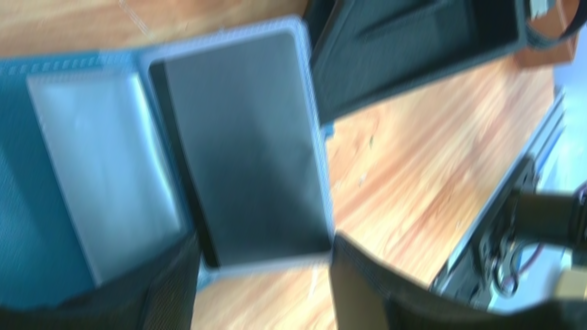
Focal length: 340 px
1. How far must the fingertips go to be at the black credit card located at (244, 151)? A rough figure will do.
~4 cm
